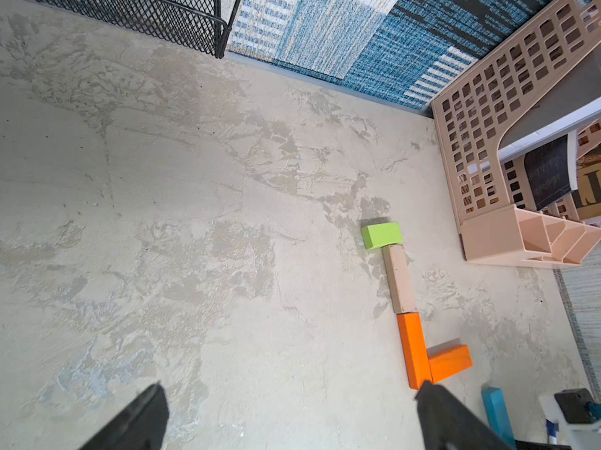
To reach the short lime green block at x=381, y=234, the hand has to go right.
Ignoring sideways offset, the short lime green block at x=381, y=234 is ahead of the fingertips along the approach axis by 29.3 cm.
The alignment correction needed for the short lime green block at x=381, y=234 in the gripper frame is 10.8 cm right and 8.4 cm down.
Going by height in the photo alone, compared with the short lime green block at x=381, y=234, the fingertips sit lower.
